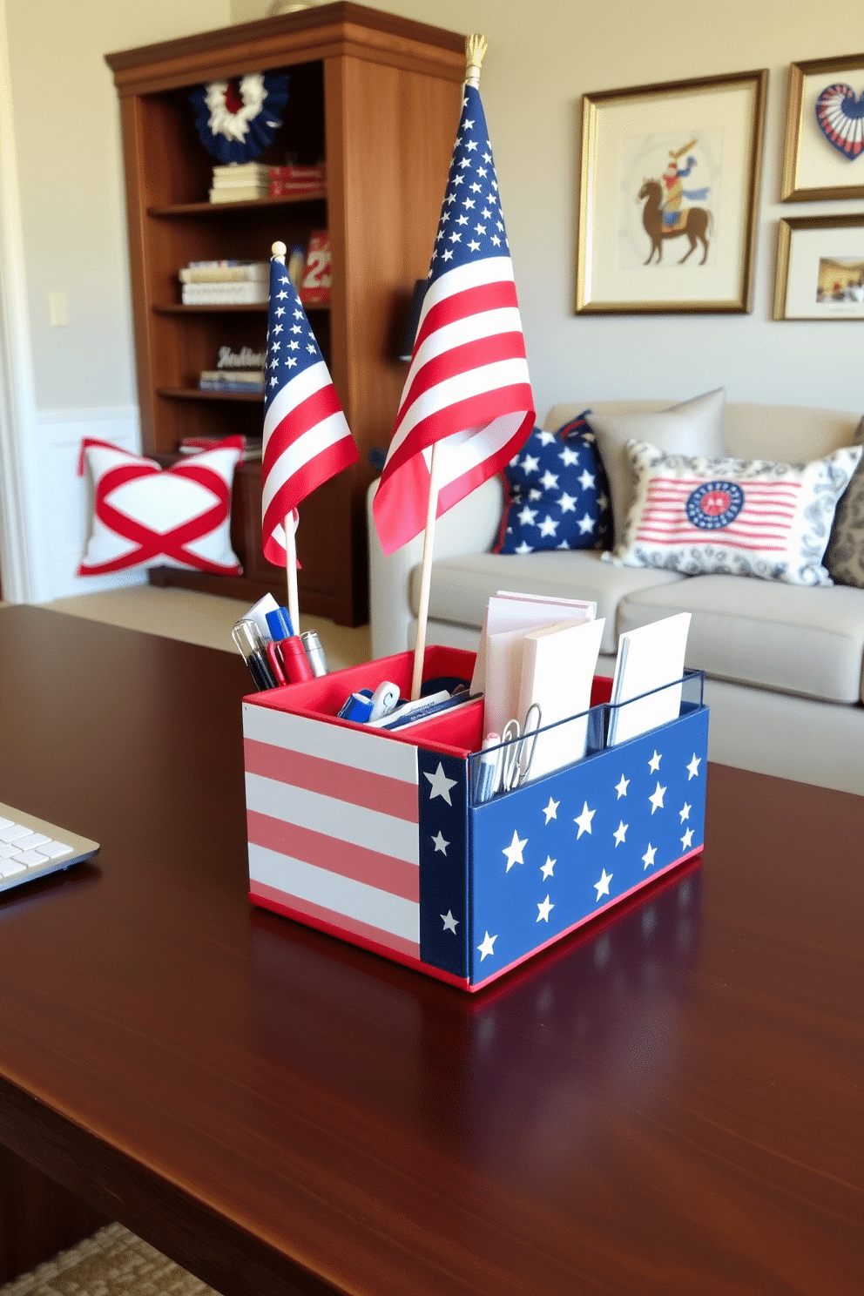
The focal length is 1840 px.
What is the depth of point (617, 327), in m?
5.239
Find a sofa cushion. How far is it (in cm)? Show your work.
Position in the image: (533, 576)
Endpoints: (411, 586), (683, 578)
Span in pixels = √((683 − 411)² + (586 − 578)²) = 272 px
Physical span ≈ 64.2 cm
Depth = focal length × physical span ÷ span in pixels = 1840 × 64.2 ÷ 272 = 434.3 cm
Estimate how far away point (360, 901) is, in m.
2.049
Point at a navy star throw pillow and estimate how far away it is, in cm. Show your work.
Position in the image: (556, 493)
Endpoints: (534, 552), (585, 409)
Span in pixels = √((585 − 534)² + (552 − 409)²) = 152 px
Physical span ≈ 38.0 cm
Depth = focal length × physical span ÷ span in pixels = 1840 × 38.0 ÷ 152 = 460.0 cm
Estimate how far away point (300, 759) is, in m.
2.056
